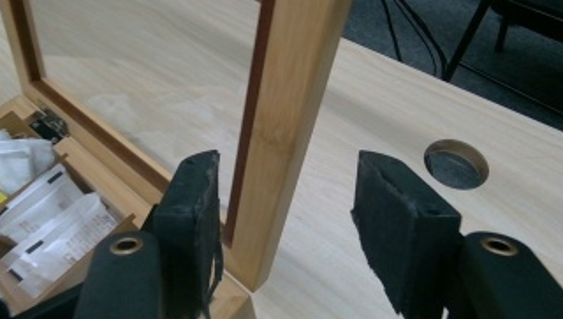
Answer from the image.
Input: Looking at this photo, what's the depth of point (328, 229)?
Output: 28.9 centimeters.
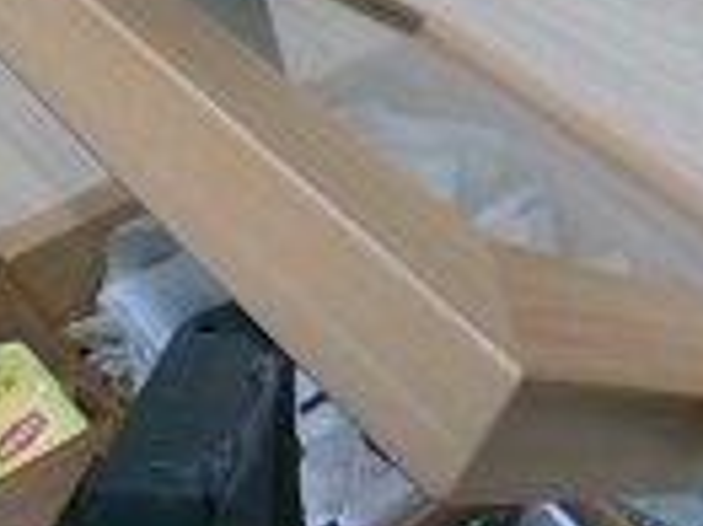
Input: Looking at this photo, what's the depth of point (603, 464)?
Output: 9.2 centimeters.
